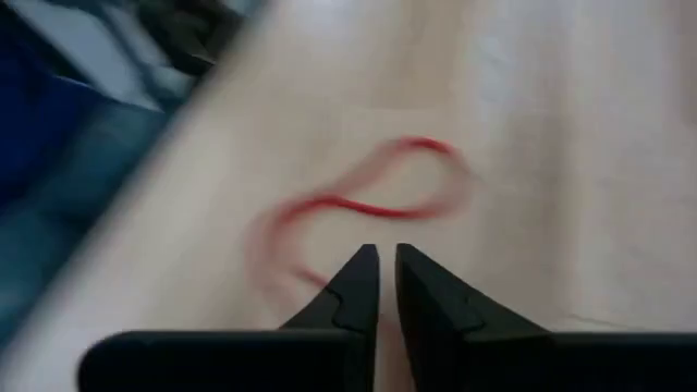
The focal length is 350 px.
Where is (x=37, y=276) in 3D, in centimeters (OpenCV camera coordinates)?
(-13.8, 3.4, 15.4)

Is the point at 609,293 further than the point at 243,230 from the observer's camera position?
No

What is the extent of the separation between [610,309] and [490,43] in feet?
0.415

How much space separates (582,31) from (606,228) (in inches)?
3.96

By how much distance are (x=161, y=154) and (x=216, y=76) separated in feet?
0.196

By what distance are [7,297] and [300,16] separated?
0.210 metres

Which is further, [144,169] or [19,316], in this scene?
[144,169]

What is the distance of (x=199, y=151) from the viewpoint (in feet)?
0.569

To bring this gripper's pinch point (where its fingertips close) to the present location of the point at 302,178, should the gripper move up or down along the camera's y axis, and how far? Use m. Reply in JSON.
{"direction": "up", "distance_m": 0.027}

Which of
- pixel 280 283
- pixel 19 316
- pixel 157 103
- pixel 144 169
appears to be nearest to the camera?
pixel 280 283

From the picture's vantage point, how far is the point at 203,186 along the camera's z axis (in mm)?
159

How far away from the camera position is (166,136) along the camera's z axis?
0.617 feet

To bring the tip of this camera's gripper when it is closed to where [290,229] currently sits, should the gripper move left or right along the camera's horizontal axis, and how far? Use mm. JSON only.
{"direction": "left", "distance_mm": 34}

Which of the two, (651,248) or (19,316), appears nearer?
(651,248)

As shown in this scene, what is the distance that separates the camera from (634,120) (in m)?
0.125

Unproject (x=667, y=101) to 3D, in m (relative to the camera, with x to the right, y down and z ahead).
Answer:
(0.114, -0.035, 0.126)

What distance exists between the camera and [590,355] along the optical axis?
35 mm

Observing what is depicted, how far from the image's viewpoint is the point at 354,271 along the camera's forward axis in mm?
84

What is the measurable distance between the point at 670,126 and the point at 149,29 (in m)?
0.236

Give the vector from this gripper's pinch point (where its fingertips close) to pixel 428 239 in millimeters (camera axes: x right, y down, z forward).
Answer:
(16, -5, 10)

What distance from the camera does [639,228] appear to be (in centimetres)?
10.4

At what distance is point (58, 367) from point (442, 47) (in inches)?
8.21

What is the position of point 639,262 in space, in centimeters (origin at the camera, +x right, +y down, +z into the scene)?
(8.2, 1.8, 9.9)

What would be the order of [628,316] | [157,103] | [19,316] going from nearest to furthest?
[628,316] < [19,316] < [157,103]

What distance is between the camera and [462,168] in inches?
5.16

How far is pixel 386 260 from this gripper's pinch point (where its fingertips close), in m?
0.009

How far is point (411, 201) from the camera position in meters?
0.128
